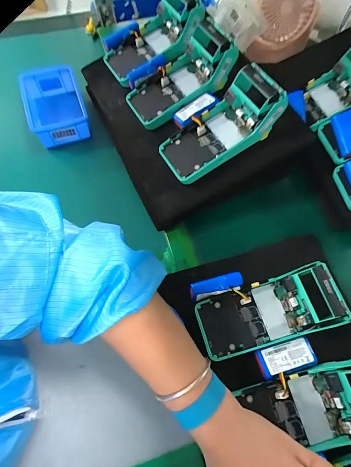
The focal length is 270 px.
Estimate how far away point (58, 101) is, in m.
0.457
